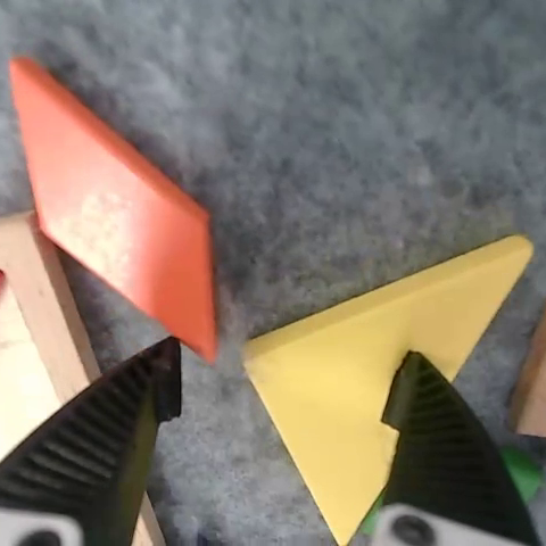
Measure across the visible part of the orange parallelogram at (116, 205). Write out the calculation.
True size ≈ 2.7 cm
Opposite edges: (72, 256), (151, 165)
Apparent size = √((151 - 72)² + (256 - 165)²) = 121 px
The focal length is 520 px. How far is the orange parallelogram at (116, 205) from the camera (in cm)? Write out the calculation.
Depth = focal length · true size / apparent size = 520 · 2.7 / 121 = 11.6 cm
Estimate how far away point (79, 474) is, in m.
0.084
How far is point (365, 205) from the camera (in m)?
0.114
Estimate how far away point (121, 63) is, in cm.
10.4
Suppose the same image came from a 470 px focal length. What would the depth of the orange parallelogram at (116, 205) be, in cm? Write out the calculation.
Depth = focal length · true size / apparent size = 470 · 2.7 / 121 = 10.5 cm
